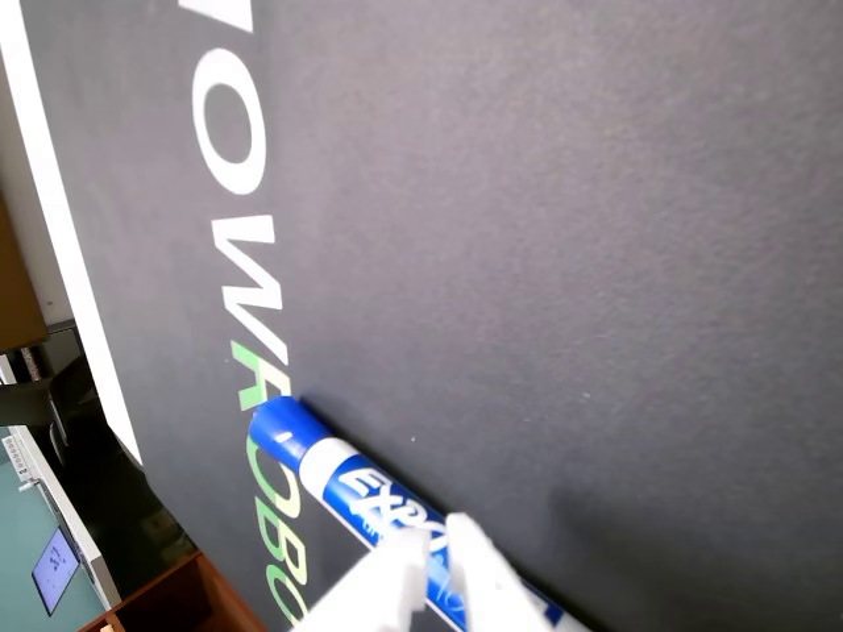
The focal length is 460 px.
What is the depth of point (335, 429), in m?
0.15
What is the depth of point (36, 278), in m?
0.58
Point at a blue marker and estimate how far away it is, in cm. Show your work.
Pixel: (352, 487)
Endpoints: (351, 529), (396, 481)
Apparent size = sqrt((396 - 351)^2 + (529 - 481)^2) = 66 px
Real size ≈ 1.7 cm
Distance = focal length * real size / apparent size = 460 * 1.7 / 66 = 11.8 cm
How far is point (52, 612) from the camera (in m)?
1.50
